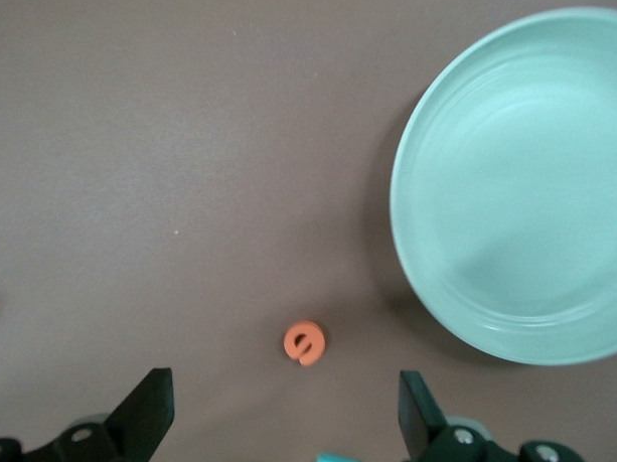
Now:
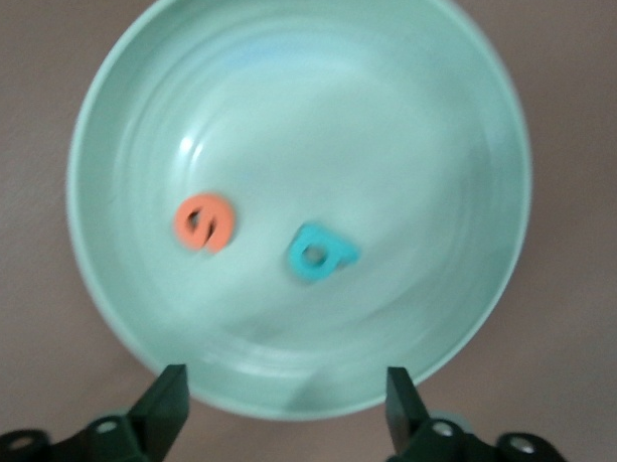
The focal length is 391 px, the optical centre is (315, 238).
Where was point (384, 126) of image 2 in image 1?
[604, 141]
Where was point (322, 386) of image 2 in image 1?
[528, 340]
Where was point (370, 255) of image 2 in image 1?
[577, 241]
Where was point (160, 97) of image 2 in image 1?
[449, 104]
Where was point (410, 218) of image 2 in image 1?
[614, 216]
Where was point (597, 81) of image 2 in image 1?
out of view
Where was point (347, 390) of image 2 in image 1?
[549, 347]
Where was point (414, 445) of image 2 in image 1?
on the gripper
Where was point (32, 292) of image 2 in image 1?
[323, 235]
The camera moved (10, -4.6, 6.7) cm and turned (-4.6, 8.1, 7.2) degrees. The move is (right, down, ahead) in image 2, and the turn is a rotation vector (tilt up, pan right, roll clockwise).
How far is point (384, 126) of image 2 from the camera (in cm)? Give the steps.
Match in image 1: (604, 141)
Lens distortion: small
Corrected for the turn = (604, 141) rotated by (4.6, -8.1, -7.2) degrees = (517, 87)
Parallax in x = 517 − 384 = 133 px
Pixels from centre = 517 − 315 = 202 px
Depth = (focal length × move right − pixels from centre × move ahead) / parallax = (391 × 10 − 202 × 6.7) / 133 = (3910 − 1353.4) / 133 = 2556.6 / 133 = 19.2 cm
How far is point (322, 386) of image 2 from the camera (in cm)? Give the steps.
Match in image 1: (528, 340)
Lens distortion: small
Corrected for the turn = (528, 340) rotated by (4.6, -8.1, -7.2) degrees = (467, 280)
Parallax in x = 467 − 322 = 145 px
Pixels from centre = 467 − 315 = 152 px
Depth = (focal length × move right − pixels from centre × move ahead) / parallax = (391 × 10 − 152 × 6.7) / 145 = (3910 − 1018.4) / 145 = 2891.6 / 145 = 19.9 cm
